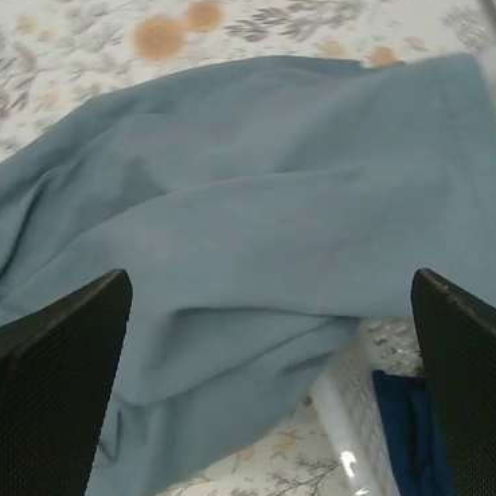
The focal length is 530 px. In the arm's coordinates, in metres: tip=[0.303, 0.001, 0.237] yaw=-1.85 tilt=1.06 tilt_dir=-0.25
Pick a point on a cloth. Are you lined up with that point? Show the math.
Cloth: pixel (269, 195)
Where the gripper would land if lowered straight down: (284, 295)
Error right in the picture ≈ -0.008 m
Error up in the picture ≈ 0.052 m
Picture right, in the arm's axes = (cos(yaw), sin(yaw)) = (cos(-1.85), sin(-1.85)) = (-0.276, -0.961)
Picture up, in the arm's axes = (-sin(yaw), cos(yaw)) = (0.961, -0.276)
Move = error right × picture right + error up × picture up = -0.008 × (-0.276, -0.961) + 0.052 × (0.961, -0.276) = (0.052, -0.007) m
Target = tip + move = (0.303, 0.001) + (0.052, -0.007) = (0.355, -0.006) m
Length of the move = √(0.052² + (-0.007)²) = 0.052 m
Lined up (within 0.02 m)? 0.052 ≥ 0.02, so no
